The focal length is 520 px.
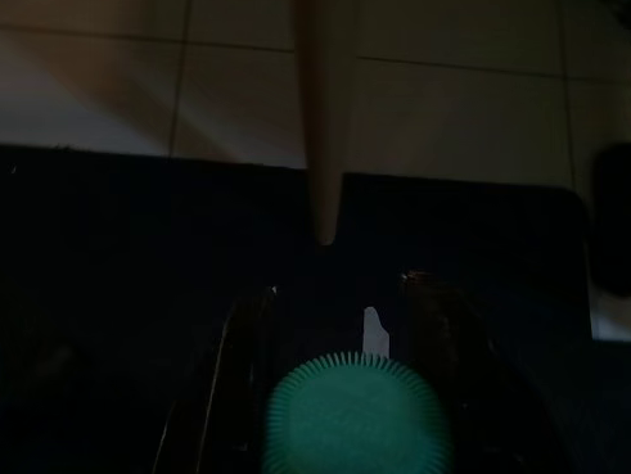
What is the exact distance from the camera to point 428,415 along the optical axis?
7.9 cm

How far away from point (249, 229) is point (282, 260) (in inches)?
2.23

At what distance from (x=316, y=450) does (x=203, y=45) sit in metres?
0.708

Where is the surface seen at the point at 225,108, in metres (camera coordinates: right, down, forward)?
(-0.121, -0.173, 0.684)

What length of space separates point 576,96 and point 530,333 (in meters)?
0.333

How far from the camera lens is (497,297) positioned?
655 millimetres

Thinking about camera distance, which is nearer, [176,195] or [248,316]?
[248,316]

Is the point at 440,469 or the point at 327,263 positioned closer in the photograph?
the point at 440,469

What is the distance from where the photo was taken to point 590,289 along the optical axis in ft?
2.176

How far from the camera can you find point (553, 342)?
647 mm

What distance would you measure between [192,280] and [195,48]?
1.052 ft

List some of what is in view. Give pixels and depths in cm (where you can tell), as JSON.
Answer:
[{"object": "tiled floor", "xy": [49, 49]}, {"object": "table leg", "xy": [323, 72]}, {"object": "bottle", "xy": [357, 434], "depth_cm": 7.6}]

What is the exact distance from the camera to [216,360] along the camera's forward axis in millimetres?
73

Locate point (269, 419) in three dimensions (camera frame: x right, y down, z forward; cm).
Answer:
(-0.7, 2.7, 7.9)

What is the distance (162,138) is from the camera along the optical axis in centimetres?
66.9

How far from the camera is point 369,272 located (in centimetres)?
65.1

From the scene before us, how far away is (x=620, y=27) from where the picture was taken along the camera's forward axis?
0.746 m
